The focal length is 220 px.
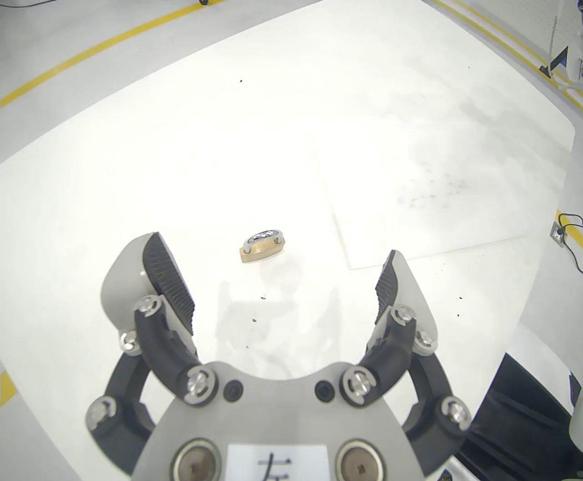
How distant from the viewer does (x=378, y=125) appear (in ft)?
1.038

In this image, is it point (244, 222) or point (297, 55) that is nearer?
point (244, 222)

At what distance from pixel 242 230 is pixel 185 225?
0.211 ft

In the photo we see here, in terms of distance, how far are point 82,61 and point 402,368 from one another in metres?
2.121

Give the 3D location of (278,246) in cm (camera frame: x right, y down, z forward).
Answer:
(-0.5, 0.6, 22.9)

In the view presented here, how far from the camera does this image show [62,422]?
17.4 cm

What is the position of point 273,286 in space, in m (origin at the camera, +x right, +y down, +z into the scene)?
(-0.011, 0.049, 0.233)

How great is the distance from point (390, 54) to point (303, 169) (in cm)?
31.8

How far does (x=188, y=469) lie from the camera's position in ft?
0.148

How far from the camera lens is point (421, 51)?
1.302 feet

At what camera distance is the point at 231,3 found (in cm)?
156.1

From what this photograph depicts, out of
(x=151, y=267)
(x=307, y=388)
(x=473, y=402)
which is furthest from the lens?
(x=473, y=402)

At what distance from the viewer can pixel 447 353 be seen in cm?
23.5

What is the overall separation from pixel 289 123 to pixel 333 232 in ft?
0.540

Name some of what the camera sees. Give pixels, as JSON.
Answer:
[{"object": "padlock", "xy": [262, 244]}]

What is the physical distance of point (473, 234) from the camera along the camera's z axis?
0.926 ft

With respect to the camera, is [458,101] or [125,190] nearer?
[125,190]

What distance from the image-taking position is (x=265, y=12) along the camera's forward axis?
1553 mm
